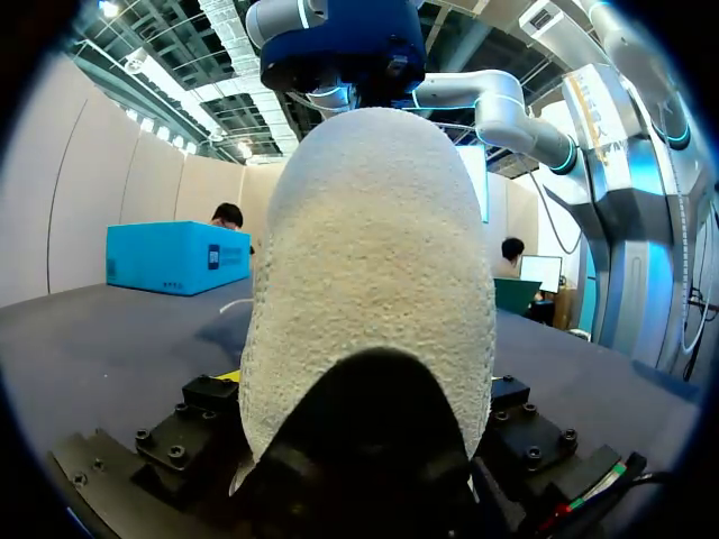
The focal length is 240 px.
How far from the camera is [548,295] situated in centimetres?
188.9

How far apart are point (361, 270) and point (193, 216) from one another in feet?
8.999

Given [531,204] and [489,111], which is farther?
[531,204]

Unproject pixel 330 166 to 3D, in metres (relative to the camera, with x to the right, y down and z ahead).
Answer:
(-0.009, -0.038, 0.076)

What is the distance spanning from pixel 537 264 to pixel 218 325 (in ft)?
8.777

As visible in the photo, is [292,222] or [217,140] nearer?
[292,222]

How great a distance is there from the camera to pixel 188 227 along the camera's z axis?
0.349 m

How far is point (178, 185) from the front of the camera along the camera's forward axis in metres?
1.850

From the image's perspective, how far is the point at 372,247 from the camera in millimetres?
65

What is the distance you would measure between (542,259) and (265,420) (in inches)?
104.94

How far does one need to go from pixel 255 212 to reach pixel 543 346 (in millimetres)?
2692

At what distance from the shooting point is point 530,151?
0.386m

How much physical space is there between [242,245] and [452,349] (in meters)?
0.692

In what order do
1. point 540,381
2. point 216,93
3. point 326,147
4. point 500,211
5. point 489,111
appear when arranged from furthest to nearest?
1. point 216,93
2. point 500,211
3. point 489,111
4. point 540,381
5. point 326,147

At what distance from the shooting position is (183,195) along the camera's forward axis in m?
1.938

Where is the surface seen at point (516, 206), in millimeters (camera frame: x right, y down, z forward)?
(1827, -792, 2210)

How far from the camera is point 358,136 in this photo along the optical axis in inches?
3.09

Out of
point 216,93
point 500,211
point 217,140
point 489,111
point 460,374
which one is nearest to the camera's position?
point 460,374

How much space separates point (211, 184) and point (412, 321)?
2.820 meters

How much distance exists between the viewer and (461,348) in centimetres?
6.1

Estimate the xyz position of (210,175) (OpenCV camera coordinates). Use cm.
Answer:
(-162.6, -110.0, 210.4)

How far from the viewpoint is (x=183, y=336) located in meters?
0.196

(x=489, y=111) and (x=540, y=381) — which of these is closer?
(x=540, y=381)
